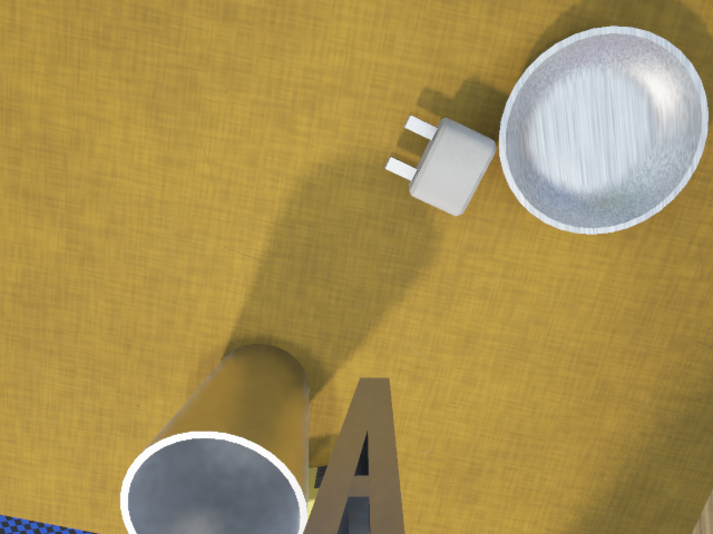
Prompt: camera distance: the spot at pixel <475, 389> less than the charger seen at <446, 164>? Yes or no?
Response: no

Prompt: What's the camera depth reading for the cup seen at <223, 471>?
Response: 32.9cm

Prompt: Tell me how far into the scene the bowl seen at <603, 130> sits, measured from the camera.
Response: 30.3cm

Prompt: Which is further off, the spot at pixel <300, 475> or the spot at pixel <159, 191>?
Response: the spot at pixel <159, 191>

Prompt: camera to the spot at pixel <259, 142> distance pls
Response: 31.7cm

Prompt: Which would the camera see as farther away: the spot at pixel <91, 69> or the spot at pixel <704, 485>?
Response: the spot at pixel <704, 485>

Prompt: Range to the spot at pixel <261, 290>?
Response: 34.3cm

